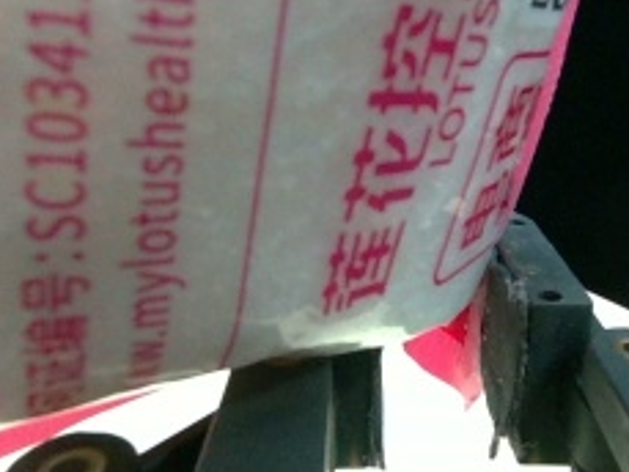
[request] Find the depth of the point at (81, 26). In millimetres, please.
[reply] ~45 millimeters
[request] Could you check if the point at (512, 130) is closer to the camera than 100 millimeters? Answer yes or no.
[reply] yes
[request] Is the filled plastic bag @ (111, 133) less than 70 millimeters out from the lens? Answer yes or no.
[reply] yes
